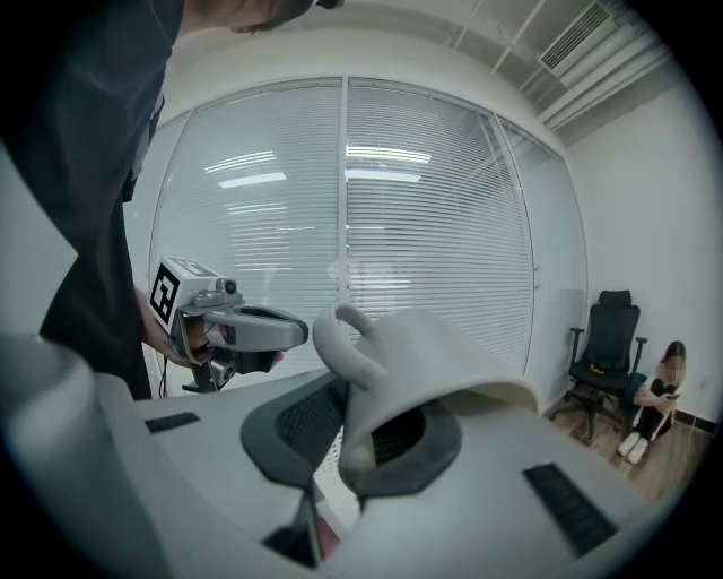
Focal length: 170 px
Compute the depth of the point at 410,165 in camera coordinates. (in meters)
About 0.692 meters from the camera.
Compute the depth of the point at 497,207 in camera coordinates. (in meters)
About 0.730 meters from the camera.
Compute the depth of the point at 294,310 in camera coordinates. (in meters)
About 0.662 meters from the camera.
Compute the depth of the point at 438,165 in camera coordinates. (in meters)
About 0.704 meters from the camera.
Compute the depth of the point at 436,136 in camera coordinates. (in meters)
About 0.704 meters from the camera.
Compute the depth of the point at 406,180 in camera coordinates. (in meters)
About 0.691 meters from the camera.
